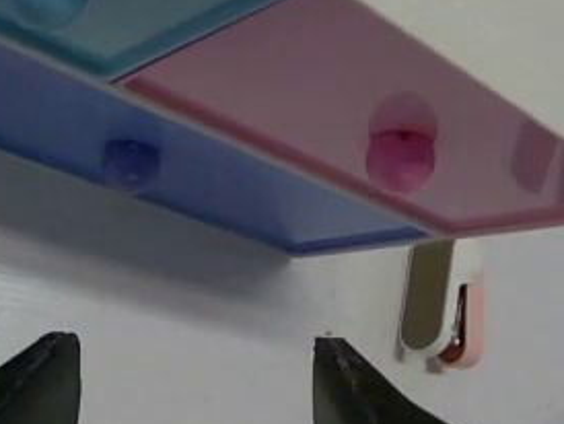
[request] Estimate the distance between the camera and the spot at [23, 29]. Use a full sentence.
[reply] From where the picture was taken, the spot at [23, 29] is about 191 mm away.
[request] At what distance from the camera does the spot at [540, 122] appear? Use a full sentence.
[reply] Looking through the camera, the spot at [540, 122] is about 208 mm away.
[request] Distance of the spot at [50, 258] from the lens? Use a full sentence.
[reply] The distance between the lens and the spot at [50, 258] is 281 mm.
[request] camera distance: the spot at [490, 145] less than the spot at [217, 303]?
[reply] Yes.
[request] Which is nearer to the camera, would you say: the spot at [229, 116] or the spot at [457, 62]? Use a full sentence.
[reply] Between the spot at [229, 116] and the spot at [457, 62], the one closer to the camera is the spot at [457, 62].
